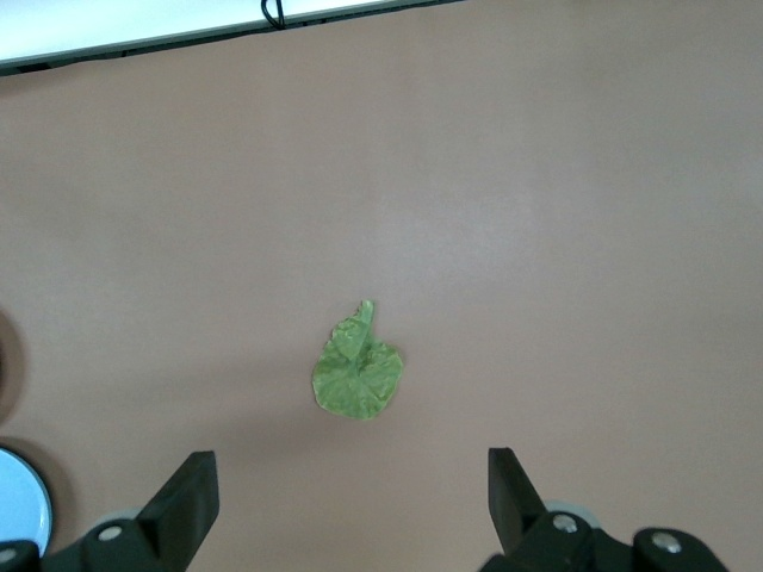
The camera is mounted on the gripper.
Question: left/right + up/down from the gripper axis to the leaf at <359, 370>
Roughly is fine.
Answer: 2cm to the left; 9cm down

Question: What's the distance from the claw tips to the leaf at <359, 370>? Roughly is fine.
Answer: roughly 43cm

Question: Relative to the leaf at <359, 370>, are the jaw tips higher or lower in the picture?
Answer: lower

